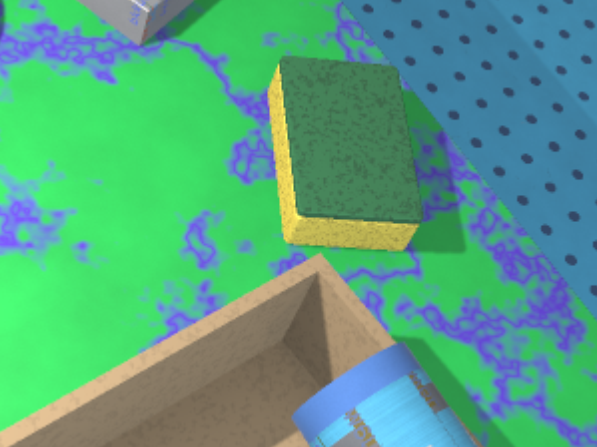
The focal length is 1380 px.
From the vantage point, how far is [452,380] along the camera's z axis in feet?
2.560

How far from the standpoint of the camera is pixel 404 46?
184.8cm

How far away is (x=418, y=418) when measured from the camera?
2.021 ft

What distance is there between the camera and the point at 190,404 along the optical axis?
72.4cm

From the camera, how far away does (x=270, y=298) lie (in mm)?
688
